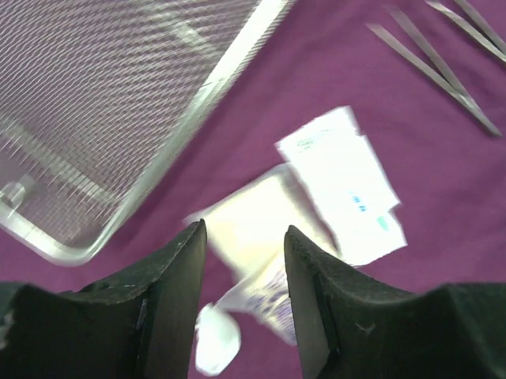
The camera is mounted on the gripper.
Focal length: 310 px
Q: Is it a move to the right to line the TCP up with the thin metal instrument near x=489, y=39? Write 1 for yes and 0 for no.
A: 1
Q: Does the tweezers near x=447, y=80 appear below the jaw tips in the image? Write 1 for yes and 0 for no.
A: 0
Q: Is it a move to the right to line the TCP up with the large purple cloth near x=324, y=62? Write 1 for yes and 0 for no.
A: 1
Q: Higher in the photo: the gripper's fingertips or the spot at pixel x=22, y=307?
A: the gripper's fingertips
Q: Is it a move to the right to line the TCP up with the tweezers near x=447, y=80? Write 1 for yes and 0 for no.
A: 1
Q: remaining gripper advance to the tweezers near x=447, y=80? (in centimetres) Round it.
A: 14 centimetres
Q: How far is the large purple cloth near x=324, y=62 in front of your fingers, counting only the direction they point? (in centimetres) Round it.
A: 15 centimetres
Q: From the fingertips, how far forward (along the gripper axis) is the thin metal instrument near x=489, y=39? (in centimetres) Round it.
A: 15 centimetres
